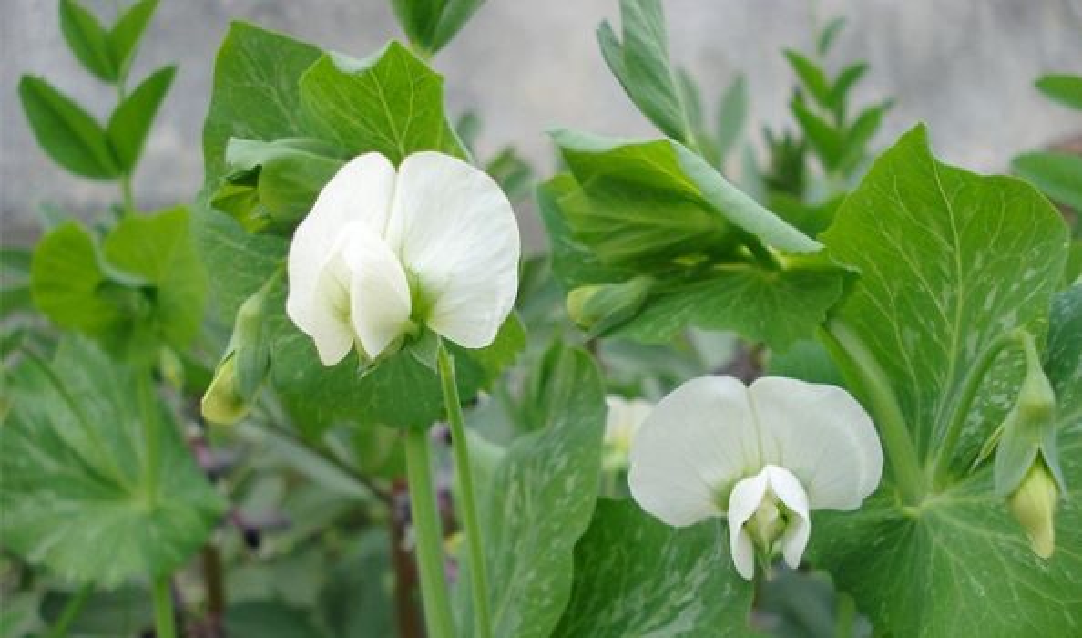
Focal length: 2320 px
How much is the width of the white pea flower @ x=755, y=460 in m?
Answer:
0.032 m.
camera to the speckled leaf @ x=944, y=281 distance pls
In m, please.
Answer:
0.311 m.
